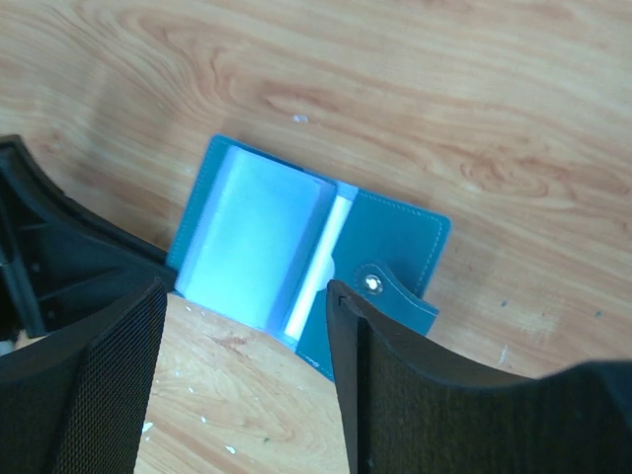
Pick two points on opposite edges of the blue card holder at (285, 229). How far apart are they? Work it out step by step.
Actual span ≈ 15.1 cm
Opposite edges: (181, 222), (435, 315)
Span in pixels = √((435 − 181)² + (315 − 222)²) = 270 px
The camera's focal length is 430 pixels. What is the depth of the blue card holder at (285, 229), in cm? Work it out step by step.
Depth = focal length × actual span / span in pixels = 430 × 15.1 / 270 = 24.0 cm
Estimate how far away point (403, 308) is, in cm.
20.8
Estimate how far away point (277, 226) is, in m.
0.244
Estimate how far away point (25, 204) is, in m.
0.210
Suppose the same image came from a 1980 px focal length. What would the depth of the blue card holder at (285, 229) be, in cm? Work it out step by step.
Depth = focal length × actual span / span in pixels = 1980 × 15.1 / 270 = 110.7 cm
